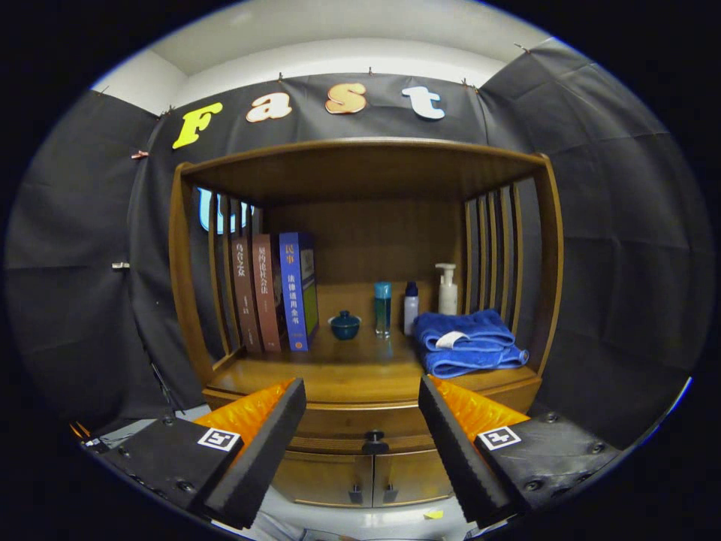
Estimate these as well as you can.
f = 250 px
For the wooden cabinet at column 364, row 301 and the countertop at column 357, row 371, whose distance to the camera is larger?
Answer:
the wooden cabinet
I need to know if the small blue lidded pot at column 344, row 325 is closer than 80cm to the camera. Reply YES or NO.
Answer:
YES
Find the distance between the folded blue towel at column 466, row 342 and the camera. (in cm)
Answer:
35.0cm
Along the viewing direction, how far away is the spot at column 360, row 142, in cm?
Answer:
26.8cm
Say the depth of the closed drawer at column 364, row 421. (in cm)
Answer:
27.0cm
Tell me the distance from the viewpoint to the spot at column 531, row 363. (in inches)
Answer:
11.8in
